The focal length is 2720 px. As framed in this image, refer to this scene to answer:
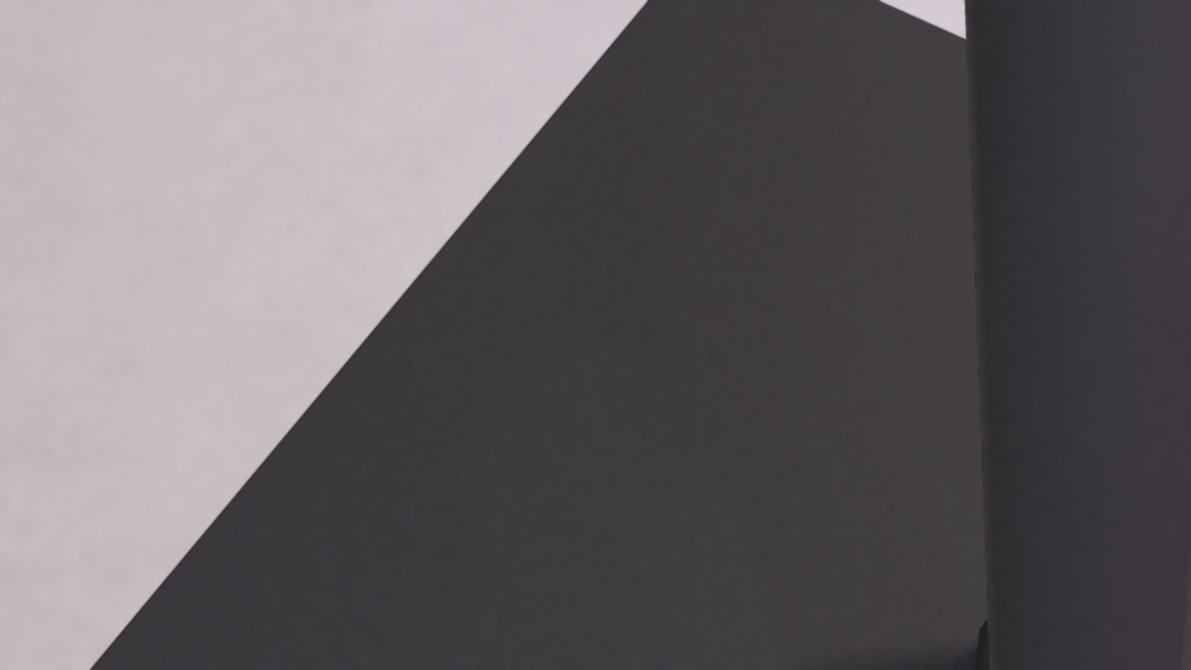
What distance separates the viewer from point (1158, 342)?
51.1 cm

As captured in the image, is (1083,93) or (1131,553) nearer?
(1083,93)

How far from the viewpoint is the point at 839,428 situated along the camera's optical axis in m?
0.98

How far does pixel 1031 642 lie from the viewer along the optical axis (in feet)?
2.00

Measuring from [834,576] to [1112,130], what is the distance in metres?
0.50

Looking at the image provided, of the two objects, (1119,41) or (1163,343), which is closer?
(1119,41)

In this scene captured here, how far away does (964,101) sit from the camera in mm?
1075

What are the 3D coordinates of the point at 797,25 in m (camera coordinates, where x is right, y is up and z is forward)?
(0.082, 0.125, 1.098)

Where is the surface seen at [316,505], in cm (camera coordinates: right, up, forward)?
(-9.9, -6.0, 96.4)

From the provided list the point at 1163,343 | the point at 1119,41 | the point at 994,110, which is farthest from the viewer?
the point at 1163,343

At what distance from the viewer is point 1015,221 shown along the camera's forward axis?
49.7 cm

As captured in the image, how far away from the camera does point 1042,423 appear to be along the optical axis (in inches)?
21.30

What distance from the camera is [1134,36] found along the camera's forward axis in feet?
1.46

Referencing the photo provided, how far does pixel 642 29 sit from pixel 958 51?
12.7cm

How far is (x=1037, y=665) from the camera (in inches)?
24.32

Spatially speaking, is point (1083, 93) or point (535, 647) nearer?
point (1083, 93)

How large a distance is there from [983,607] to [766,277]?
0.16 metres

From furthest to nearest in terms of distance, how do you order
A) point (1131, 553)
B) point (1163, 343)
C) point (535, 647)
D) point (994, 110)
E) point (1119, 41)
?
point (535, 647), point (1131, 553), point (1163, 343), point (994, 110), point (1119, 41)

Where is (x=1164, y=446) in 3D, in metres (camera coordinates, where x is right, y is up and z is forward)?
(0.113, -0.022, 0.540)

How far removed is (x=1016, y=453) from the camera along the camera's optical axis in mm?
558

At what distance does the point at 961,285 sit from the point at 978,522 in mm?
105

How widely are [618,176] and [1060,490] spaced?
51.2 centimetres

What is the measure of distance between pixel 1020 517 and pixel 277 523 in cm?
43.5
